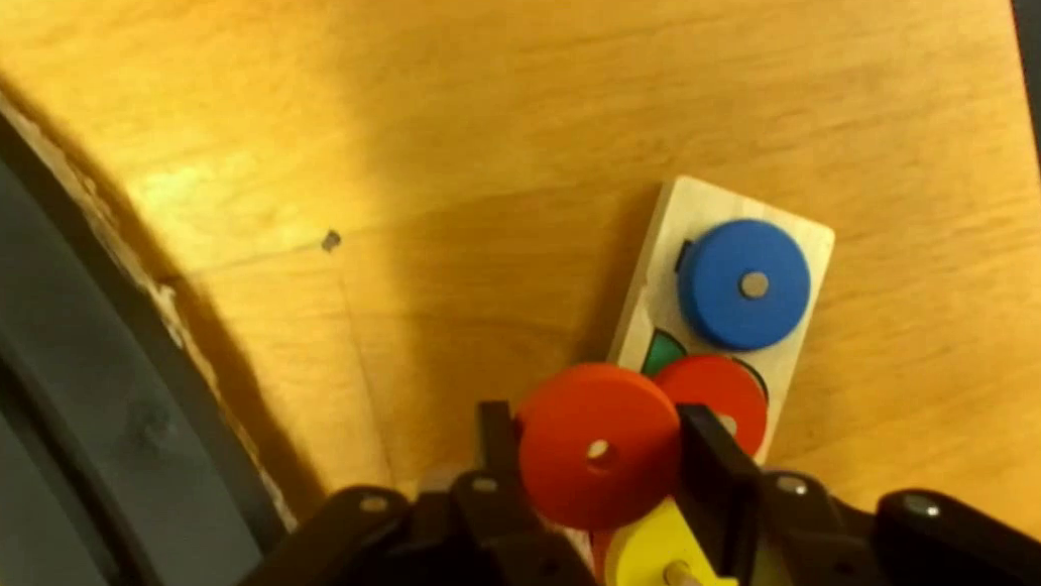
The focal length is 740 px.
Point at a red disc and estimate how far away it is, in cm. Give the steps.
Position in the image: (714, 385)
Opposite edges: (676, 360), (767, 422)
Apparent size = √((767 - 676)² + (422 - 360)²) = 110 px
True size ≈ 3.2 cm
Depth = focal length × true size / apparent size = 740 × 3.2 / 110 = 21.5 cm
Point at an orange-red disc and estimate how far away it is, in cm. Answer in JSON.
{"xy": [569, 479], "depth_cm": 16.0}
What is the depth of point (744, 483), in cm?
13.3
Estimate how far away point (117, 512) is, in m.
0.18
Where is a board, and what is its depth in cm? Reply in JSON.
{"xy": [806, 237], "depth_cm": 21.9}
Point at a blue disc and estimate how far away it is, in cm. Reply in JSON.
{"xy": [746, 285], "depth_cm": 20.7}
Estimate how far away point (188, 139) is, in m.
0.21
